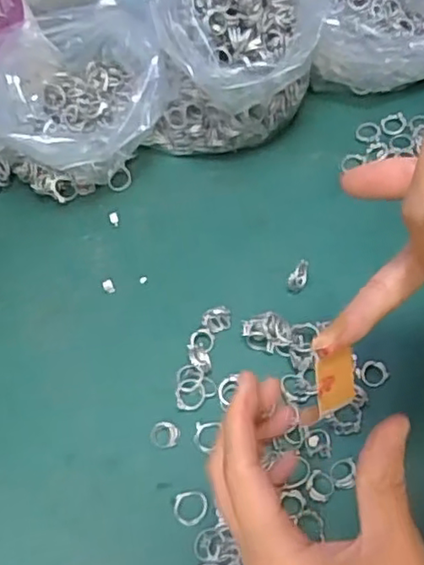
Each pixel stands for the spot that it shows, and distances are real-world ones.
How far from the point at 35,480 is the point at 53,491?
0.016 m

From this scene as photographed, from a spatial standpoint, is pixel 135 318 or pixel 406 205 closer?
pixel 406 205

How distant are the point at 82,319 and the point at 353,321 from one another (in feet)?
0.969

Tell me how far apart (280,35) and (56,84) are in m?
0.197

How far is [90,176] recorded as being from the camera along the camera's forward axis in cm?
55.2

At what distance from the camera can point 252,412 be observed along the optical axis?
0.779 ft

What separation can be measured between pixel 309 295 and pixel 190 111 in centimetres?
18.7

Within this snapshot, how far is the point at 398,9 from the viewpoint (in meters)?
0.552

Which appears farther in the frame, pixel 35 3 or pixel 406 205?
pixel 35 3

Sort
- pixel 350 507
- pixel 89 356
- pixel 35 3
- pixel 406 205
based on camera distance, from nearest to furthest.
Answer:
pixel 406 205 < pixel 350 507 < pixel 89 356 < pixel 35 3

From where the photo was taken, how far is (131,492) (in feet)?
1.345

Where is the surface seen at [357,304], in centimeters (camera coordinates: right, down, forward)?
(6.0, 1.0, 24.6)

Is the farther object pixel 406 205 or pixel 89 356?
pixel 89 356

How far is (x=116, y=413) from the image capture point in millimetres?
443

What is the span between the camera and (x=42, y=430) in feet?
1.470

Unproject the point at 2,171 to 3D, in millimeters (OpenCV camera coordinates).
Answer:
(-174, -89, 575)

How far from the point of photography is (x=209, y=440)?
0.418 m

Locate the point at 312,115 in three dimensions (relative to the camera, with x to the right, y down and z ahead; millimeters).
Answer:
(92, -143, 560)

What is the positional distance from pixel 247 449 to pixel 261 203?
317 mm

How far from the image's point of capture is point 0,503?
425 mm

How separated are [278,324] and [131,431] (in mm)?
127

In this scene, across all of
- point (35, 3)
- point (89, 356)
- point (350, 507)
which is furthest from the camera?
point (35, 3)

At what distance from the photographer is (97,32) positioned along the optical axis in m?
0.557
